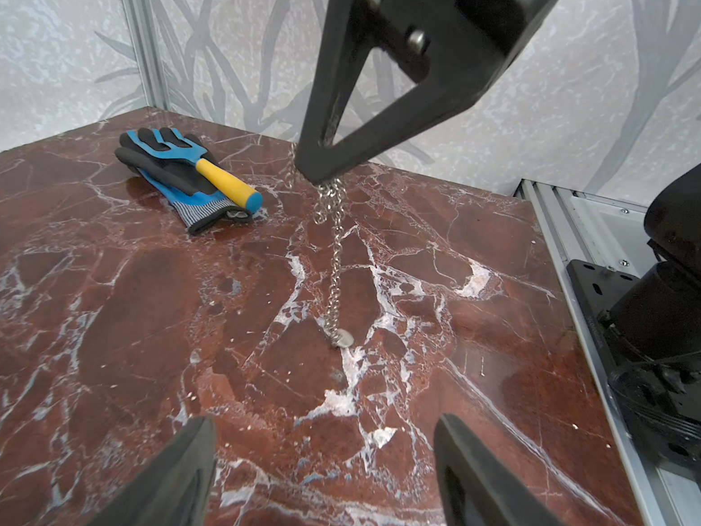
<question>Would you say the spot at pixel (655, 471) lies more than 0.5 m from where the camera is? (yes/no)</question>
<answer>no</answer>
